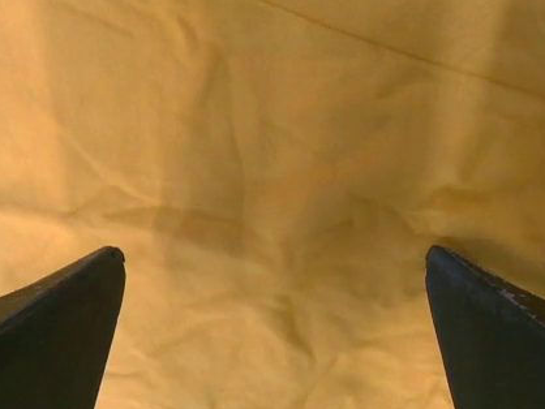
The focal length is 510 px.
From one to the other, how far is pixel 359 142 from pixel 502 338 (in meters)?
0.064

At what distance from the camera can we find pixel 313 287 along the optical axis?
0.531 feet

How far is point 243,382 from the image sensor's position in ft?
0.604

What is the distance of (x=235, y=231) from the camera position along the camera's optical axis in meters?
0.162

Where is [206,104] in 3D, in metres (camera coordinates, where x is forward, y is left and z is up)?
(0.149, 0.019, 0.029)

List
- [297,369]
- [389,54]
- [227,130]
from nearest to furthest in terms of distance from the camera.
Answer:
[389,54]
[227,130]
[297,369]

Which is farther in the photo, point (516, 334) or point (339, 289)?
point (339, 289)

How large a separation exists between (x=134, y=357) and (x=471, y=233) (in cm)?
12.9

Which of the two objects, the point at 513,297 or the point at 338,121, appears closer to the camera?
the point at 513,297

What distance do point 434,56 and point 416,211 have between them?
4.3 centimetres

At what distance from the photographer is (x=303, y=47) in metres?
0.136

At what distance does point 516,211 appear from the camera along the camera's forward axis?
134 mm

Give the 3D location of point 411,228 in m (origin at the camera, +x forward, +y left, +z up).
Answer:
(0.146, -0.040, -0.007)

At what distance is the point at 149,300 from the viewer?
18.2 centimetres

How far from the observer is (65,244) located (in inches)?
7.21

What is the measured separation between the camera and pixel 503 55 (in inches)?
4.79

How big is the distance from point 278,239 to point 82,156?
6.9cm

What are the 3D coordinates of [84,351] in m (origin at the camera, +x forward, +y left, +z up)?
(0.120, 0.044, -0.034)

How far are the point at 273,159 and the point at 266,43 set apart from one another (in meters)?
0.033

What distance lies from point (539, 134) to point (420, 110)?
0.098 ft

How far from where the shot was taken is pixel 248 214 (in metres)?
0.159

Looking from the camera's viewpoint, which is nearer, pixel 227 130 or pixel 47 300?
pixel 47 300

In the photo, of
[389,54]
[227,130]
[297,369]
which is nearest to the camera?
[389,54]
